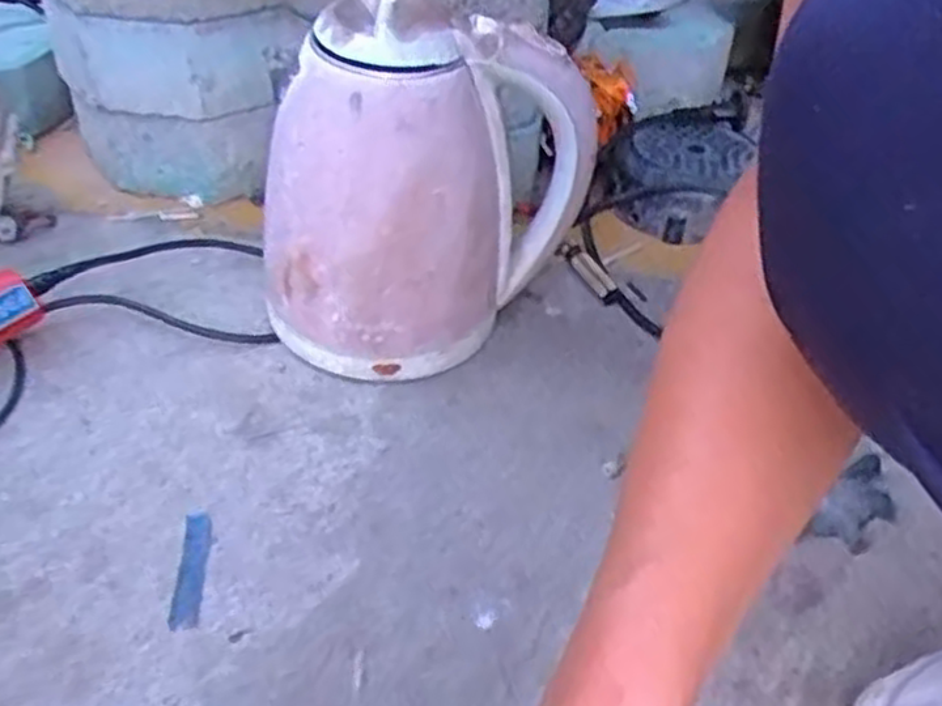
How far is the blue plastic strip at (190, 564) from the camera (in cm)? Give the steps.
Endpoints: (202, 512), (181, 628)
Real span ≈ 6.3 cm
Span in pixels = √((202 - 181)² + (628 - 512)²) = 118 px
Focal length ≈ 930 px
Depth = focal length · real span / span in pixels = 930 · 6.3 / 118 = 49.7 cm
